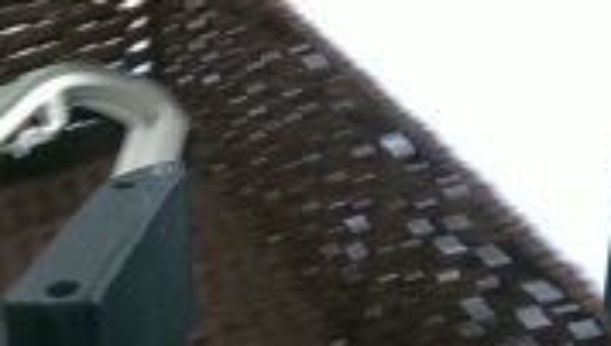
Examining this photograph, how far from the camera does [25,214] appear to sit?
315 mm

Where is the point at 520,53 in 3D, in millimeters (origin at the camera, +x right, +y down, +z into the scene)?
(130, -72, 440)

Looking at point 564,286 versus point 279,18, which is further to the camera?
point 279,18

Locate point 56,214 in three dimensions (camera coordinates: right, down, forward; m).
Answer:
(-0.103, 0.017, 0.316)

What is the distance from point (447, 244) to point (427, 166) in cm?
2.1

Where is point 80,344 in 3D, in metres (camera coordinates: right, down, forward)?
(-0.021, 0.016, 0.071)

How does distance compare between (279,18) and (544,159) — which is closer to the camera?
(279,18)

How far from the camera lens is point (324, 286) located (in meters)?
0.266

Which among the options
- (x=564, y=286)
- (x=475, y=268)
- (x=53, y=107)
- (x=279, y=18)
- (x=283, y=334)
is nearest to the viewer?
(x=564, y=286)

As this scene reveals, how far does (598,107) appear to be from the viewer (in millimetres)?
404

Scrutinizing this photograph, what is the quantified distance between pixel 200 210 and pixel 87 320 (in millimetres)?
250

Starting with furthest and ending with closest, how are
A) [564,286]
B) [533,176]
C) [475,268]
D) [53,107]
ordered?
[533,176] > [53,107] > [475,268] > [564,286]

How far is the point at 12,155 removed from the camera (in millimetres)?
328

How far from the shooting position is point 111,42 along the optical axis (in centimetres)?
33.3

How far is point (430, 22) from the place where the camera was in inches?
18.19

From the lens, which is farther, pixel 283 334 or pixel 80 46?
pixel 80 46

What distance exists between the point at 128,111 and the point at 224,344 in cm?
12.5

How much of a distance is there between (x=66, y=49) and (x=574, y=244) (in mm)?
239

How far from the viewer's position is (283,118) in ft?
0.821

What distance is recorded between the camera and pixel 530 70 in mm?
426

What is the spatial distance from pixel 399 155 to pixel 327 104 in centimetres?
3.5

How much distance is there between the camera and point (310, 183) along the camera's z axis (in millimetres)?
249

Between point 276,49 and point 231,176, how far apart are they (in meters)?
0.090
